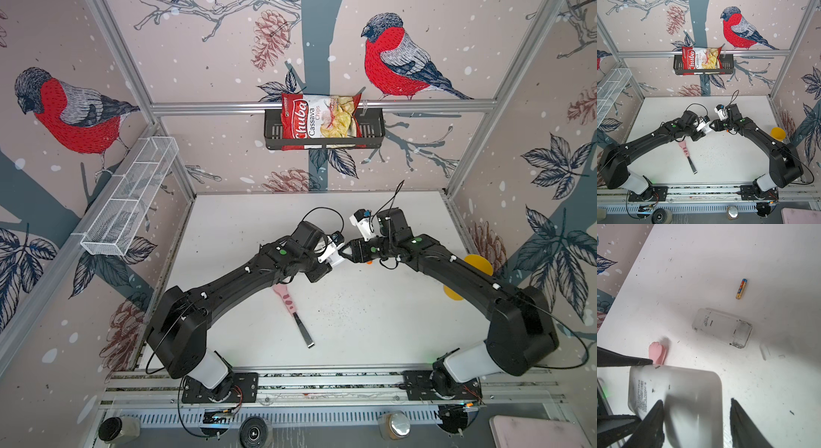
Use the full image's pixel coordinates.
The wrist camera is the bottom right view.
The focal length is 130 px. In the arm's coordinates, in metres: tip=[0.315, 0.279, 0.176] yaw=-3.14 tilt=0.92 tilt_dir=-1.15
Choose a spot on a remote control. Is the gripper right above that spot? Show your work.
Remote control: at (683, 382)
Going straight down, the gripper lands at: (696, 405)
Gap right in the image: about -0.001 m
Gap up in the image: about 0.016 m
Image right, in the arm's axes = (cos(yaw), sin(yaw)) = (cos(-3.14), sin(-3.14)) = (-1.000, -0.002)
Image up, in the arm's axes = (-sin(yaw), cos(yaw)) = (0.002, -1.000)
Move = gap right * image right + gap up * image up = -0.001 * (-1.000, -0.002) + 0.016 * (0.002, -1.000) = (0.001, -0.016) m
Goal = tip + move = (0.315, 0.279) + (0.001, -0.016) = (0.316, 0.263) m
Length of the move = sqrt(0.001^2 + (-0.016)^2) = 0.016 m
Lined up (within 0.02 m)? 0.016 < 0.02, so yes
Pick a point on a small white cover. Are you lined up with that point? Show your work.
Small white cover: at (765, 352)
Going straight down, the gripper lands at: (696, 405)
Gap right in the image: about 0.054 m
Gap up in the image: about 0.064 m
Image right, in the arm's axes = (cos(yaw), sin(yaw)) = (cos(-3.14), sin(-3.14)) = (-1.000, -0.002)
Image up, in the arm's axes = (-sin(yaw), cos(yaw)) = (0.002, -1.000)
Move = gap right * image right + gap up * image up = 0.054 * (-1.000, -0.002) + 0.064 * (0.002, -1.000) = (-0.054, -0.064) m
Goal = tip + move = (0.315, 0.279) + (-0.054, -0.064) = (0.261, 0.215) m
Length of the move = sqrt((-0.054)^2 + (-0.064)^2) = 0.084 m
Lined up (within 0.02 m)? 0.084 >= 0.02, so no
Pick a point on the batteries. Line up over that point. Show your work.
Batteries: at (741, 289)
Going straight down, the gripper lands at: (696, 405)
Gap right in the image: about 0.031 m
Gap up in the image: about 0.193 m
Image right, in the arm's axes = (cos(yaw), sin(yaw)) = (cos(-3.14), sin(-3.14)) = (-1.000, -0.002)
Image up, in the arm's axes = (-sin(yaw), cos(yaw)) = (0.002, -1.000)
Move = gap right * image right + gap up * image up = 0.031 * (-1.000, -0.002) + 0.193 * (0.002, -1.000) = (-0.031, -0.193) m
Goal = tip + move = (0.315, 0.279) + (-0.031, -0.193) = (0.284, 0.086) m
Length of the move = sqrt((-0.031)^2 + (-0.193)^2) = 0.195 m
Lined up to begin with (within 0.02 m)? 0.195 >= 0.02, so no
